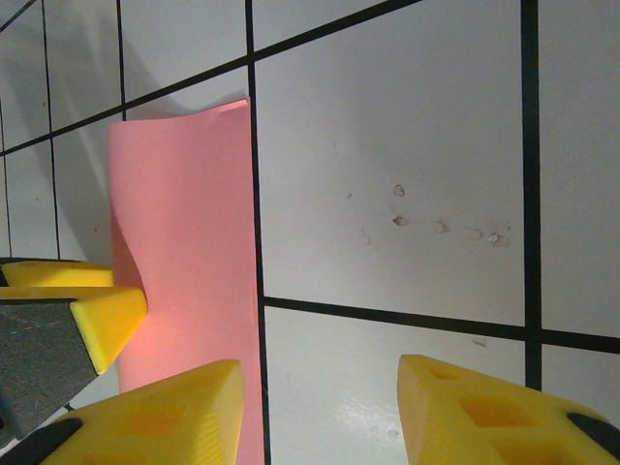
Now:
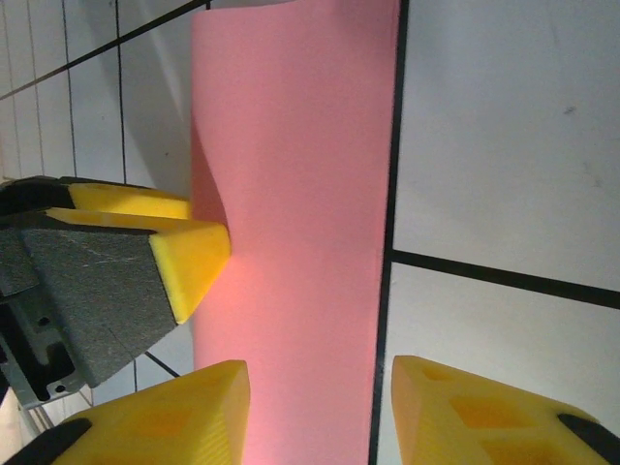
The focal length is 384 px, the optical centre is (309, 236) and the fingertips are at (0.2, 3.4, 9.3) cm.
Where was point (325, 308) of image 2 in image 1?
[223, 349]
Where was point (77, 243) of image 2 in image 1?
[7, 315]
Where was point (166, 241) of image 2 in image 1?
[85, 306]
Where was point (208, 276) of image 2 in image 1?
[126, 333]
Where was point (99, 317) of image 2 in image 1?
[26, 375]
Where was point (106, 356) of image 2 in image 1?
[32, 409]
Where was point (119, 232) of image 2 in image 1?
[44, 302]
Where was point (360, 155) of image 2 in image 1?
[236, 227]
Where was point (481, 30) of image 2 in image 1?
[298, 144]
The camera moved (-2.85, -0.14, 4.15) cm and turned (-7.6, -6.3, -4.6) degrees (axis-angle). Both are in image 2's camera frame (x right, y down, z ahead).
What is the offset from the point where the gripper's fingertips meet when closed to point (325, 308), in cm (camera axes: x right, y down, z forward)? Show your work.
Match in image 1: (223, 349)
Lens distortion: small
Without the rotation = (223, 349) rotated by (7.6, 6.3, 4.6) degrees = (262, 289)
Disparity in x = 262 − 325 = -63 px
Pixels from centre = 262 − 309 = -47 px
Depth = (focal length × move right − pixels from centre × move ahead) / disparity = (384 × (-2.85) − (-47) × 4.15) / (-63) = (-1094.4 − (-195.05)) / (-63) = -899.35 / (-63) = 14.3 cm
Right of the camera = (x − centre x) × depth / focal length = (325 − 309) × 14.3 / 384 = 0.6 cm
Down from the camera = (y − centre y) × depth / focal length = (308 − 236) × 14.3 / 384 = 2.7 cm
Offset = (right, down, depth) − fingertips = (0.6, 2.7, 14.3) − (0.2, 3.4, 9.3) = (0.4, -0.7, 5.0) cm
Between the fingers? no
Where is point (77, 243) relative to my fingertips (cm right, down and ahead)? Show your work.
Match in image 1: (7, 315)
Lens distortion: small
Without the rotation = (7, 315) rotated by (7.6, 6.3, 4.6) degrees = (71, 239)
Disparity in x = 71 − 77 = -6 px, too small to triangulate
Depth by eye ≈ 11.4 cm
Right of the camera = (x − centre x) × depth / focal length = (77 − 309) × 11.4 / 384 = -6.9 cm
Down from the camera = (y − centre y) × depth / focal length = (243 − 236) × 11.4 / 384 = 0.2 cm
Offset = (right, down, depth) − fingertips = (-6.9, 0.2, 11.4) − (0.2, 3.4, 9.3) = (-7.1, -3.2, 2.1) cm
Between the fingers? no
